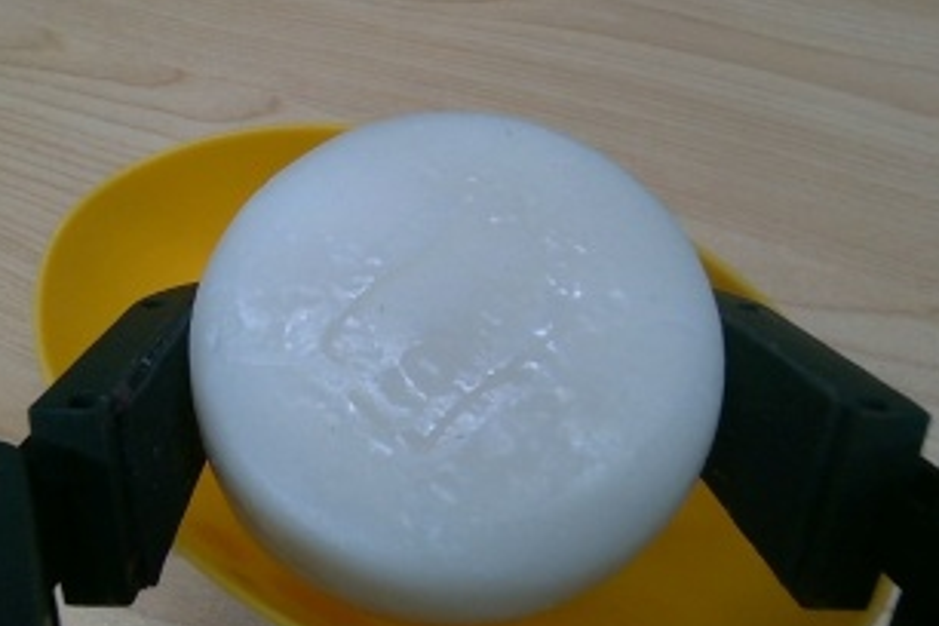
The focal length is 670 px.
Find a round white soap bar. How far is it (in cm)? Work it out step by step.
Location: (455, 326)
Opposite edges: (191, 368), (719, 368)
Span in the image = 719 - 191 = 528 px
True span ≈ 6.2 cm
Depth = focal length * true span / span in the image = 670 * 6.2 / 528 = 7.9 cm
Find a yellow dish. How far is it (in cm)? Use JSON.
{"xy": [108, 250], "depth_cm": 11.8}
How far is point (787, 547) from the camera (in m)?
0.07
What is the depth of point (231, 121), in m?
0.19
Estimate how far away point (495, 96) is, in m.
0.19
